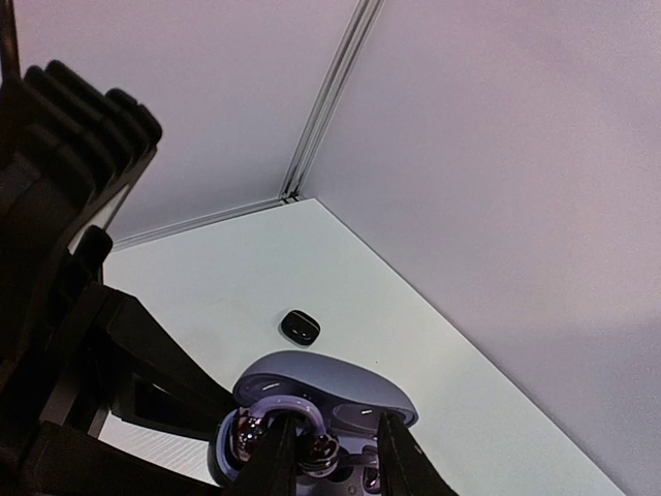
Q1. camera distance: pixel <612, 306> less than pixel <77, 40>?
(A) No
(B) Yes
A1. A

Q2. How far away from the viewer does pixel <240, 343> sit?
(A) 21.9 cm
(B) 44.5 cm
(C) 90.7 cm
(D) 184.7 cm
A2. B

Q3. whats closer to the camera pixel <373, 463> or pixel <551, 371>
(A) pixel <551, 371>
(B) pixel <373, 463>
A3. B

